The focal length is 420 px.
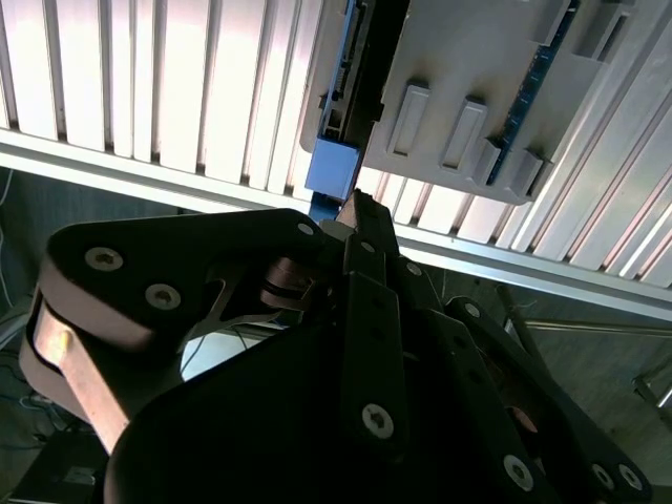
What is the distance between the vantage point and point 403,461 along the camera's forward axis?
6.6 centimetres

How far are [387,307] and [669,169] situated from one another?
383 mm

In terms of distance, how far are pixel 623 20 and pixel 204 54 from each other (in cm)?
29.3

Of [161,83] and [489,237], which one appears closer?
[161,83]

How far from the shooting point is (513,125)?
0.311 metres

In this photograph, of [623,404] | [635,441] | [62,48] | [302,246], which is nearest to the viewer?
[302,246]

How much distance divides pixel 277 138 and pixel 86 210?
49.31 inches

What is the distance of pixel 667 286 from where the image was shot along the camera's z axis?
1.356 ft

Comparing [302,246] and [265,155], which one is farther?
[265,155]

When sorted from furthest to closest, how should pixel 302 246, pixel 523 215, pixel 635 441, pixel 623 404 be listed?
pixel 635 441
pixel 623 404
pixel 523 215
pixel 302 246

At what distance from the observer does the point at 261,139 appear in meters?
0.349

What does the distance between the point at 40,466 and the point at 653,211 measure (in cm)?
164.4

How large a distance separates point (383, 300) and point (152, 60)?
31.1 centimetres

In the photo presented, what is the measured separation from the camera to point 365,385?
7.1 centimetres

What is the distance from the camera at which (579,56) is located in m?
0.301

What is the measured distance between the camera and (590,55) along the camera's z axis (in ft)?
0.935

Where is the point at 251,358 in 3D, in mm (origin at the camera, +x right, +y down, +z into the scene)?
(-15, 20, 76)

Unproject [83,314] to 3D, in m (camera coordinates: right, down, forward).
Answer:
(-0.043, 0.011, 0.070)

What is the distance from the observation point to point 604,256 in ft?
1.303

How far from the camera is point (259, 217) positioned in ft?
0.356

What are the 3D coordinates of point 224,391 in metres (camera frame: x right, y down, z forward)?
(-0.018, 0.023, 0.068)

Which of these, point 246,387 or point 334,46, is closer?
point 246,387

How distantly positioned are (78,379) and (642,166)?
0.423 meters
